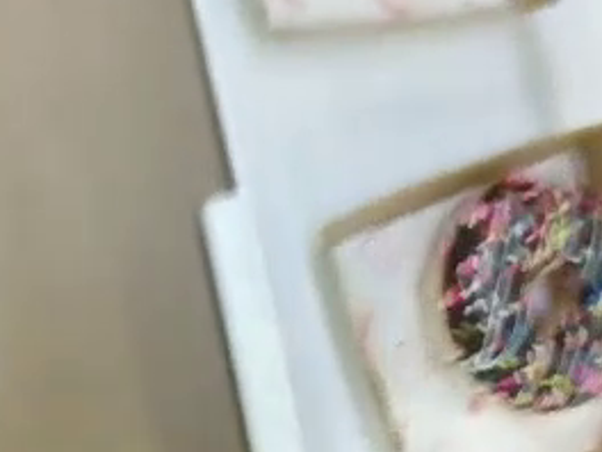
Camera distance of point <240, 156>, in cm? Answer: 30.1
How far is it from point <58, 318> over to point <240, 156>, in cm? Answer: 9.2
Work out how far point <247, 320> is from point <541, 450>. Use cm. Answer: 14.4
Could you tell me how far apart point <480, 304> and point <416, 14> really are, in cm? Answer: 12.2
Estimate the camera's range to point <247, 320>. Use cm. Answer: 29.4
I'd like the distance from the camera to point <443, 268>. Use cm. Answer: 30.9
